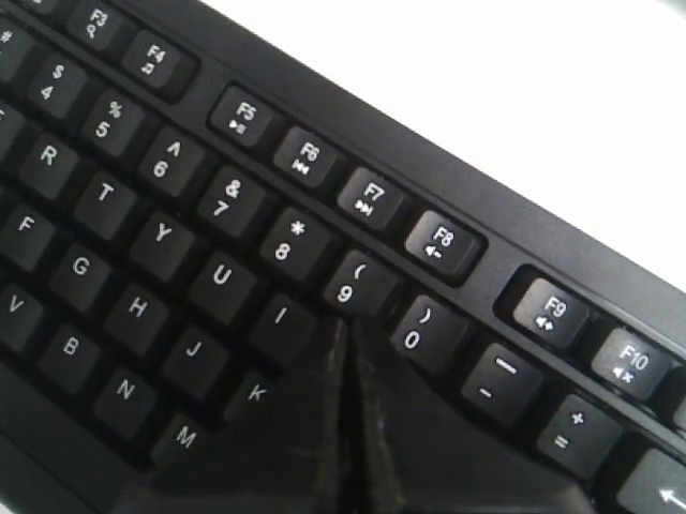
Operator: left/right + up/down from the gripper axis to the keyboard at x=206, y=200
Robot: In the end effector's frame, pointing the fingers straight at the keyboard at x=206, y=200 calls for a shift of 3.5 centimeters left and 3.5 centimeters up.
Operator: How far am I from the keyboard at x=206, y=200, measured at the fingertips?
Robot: From the end effector fingertips to the keyboard at x=206, y=200 it is 5.7 centimeters.
